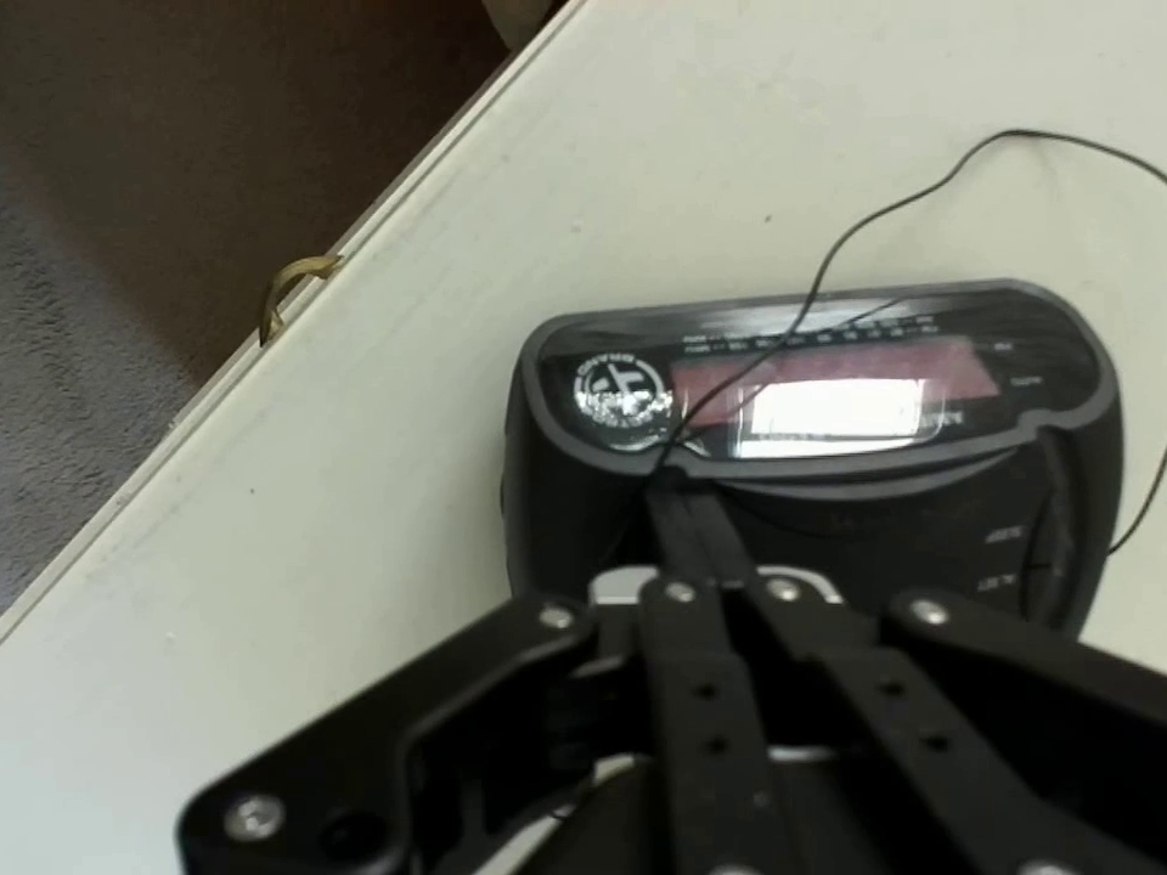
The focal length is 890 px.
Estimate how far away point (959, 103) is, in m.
0.208
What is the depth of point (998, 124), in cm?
21.1
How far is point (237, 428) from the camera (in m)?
0.199
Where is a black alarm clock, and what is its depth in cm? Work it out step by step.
Location: (895, 429)
Edges: (508, 419), (1121, 462)
Span in the image = sqrt((1121 - 508)**2 + (462 - 419)**2) = 615 px
True span ~ 13.5 cm
Depth = focal length * true span / span in the image = 890 * 13.5 / 615 = 19.5 cm
